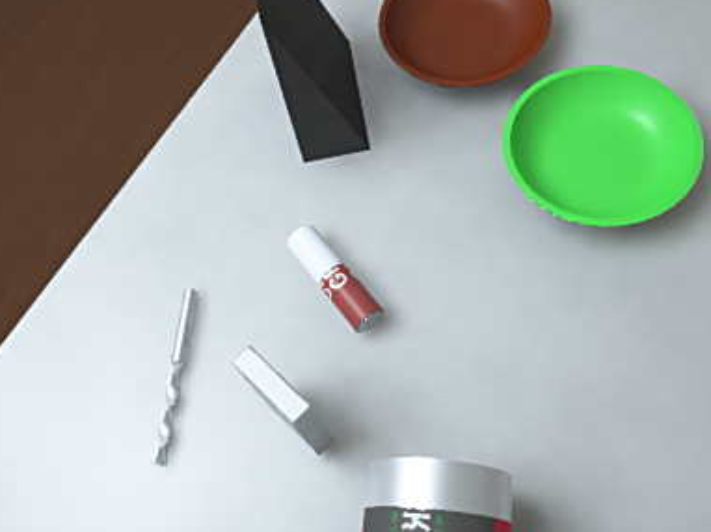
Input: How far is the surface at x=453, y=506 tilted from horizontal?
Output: about 12 deg
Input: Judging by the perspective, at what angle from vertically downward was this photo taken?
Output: about 26 deg
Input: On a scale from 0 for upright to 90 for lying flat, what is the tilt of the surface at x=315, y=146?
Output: about 0 deg
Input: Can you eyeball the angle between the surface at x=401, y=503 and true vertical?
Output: about 62 deg
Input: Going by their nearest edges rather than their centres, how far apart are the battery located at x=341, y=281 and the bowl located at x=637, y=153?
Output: about 7.4 cm
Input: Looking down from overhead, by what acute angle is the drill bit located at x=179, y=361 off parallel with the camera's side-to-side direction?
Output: about 85 deg
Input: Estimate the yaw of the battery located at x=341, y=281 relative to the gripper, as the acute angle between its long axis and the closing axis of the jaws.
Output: about 55 deg
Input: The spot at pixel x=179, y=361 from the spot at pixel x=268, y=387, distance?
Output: about 7.5 cm
